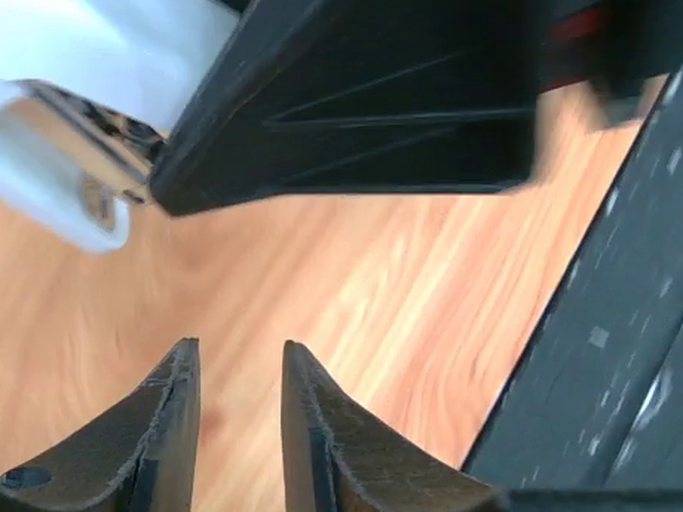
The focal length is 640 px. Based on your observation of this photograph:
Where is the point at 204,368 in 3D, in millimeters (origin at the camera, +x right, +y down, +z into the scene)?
(-65, 53, 294)

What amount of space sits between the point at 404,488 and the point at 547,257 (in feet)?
0.959

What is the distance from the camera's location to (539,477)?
32.2cm

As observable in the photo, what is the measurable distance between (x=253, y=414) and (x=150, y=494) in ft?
0.772

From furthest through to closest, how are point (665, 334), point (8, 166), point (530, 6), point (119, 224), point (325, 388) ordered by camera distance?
point (665, 334) > point (119, 224) > point (8, 166) > point (325, 388) > point (530, 6)

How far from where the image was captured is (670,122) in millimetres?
375

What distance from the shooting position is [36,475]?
0.068 meters

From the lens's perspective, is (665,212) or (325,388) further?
(665,212)

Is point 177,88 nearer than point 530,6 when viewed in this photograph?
No

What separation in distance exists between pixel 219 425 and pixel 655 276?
0.773ft

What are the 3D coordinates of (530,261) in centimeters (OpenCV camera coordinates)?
(9.4, 0.3, 34.4)

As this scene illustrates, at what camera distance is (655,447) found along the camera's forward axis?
0.335m

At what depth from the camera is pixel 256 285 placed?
0.307 meters

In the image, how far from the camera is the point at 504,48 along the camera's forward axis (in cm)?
10.3

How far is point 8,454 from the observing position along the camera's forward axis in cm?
26.6

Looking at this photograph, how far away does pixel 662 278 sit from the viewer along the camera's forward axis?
1.170 ft

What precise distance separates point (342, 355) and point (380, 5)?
23.2 centimetres

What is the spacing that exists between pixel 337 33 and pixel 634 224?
0.993 ft

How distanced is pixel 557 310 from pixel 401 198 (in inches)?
3.81

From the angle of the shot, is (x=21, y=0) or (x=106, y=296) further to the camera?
(x=106, y=296)

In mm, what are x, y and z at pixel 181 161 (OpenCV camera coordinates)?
(-31, -19, 124)

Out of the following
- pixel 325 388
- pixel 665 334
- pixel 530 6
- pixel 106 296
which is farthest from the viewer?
pixel 665 334

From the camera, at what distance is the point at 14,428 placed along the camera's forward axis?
268 mm
